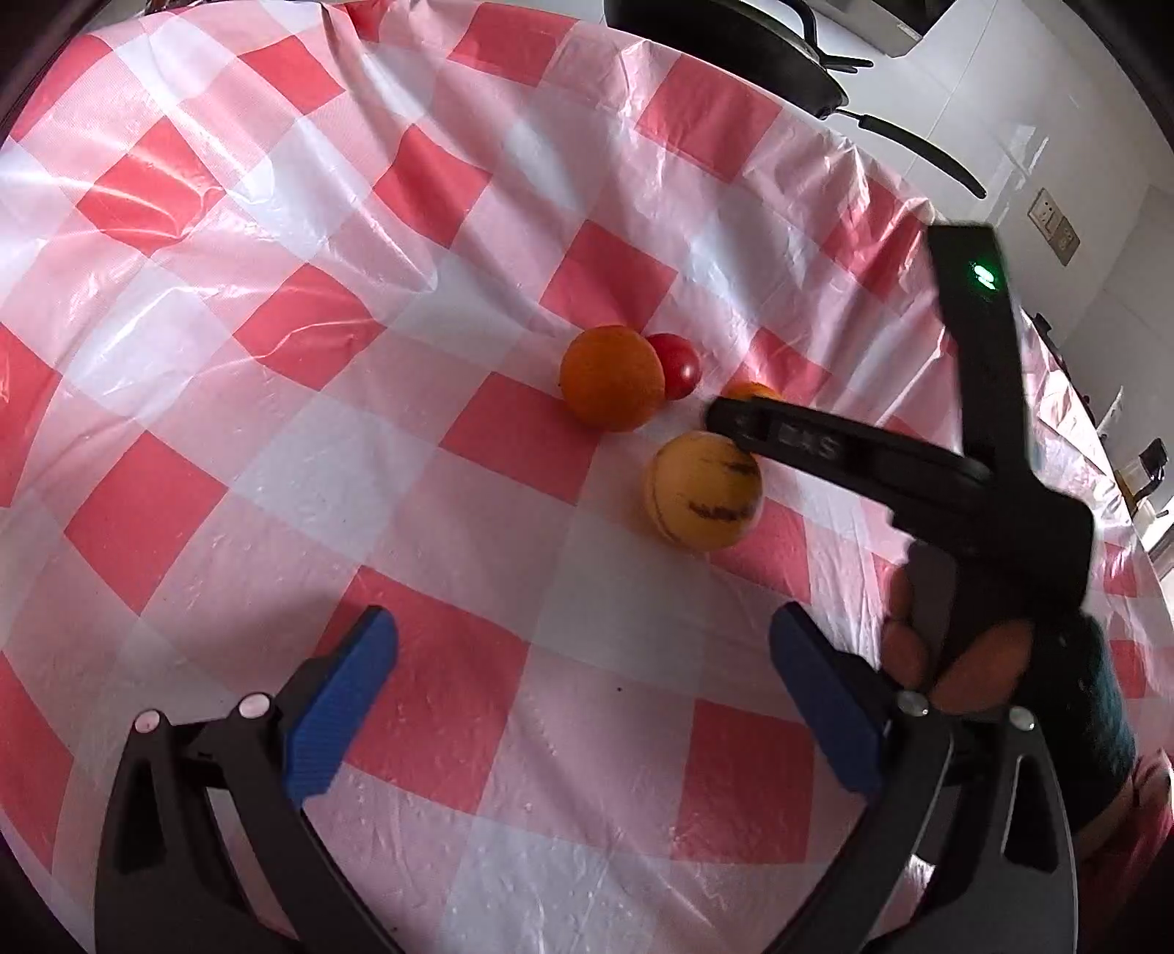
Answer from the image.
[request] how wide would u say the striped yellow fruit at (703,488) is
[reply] Roughly 4.3 cm.
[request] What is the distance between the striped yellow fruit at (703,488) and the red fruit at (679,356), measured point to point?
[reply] Roughly 9.1 cm.
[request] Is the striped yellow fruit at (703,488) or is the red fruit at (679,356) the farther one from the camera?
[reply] The red fruit.
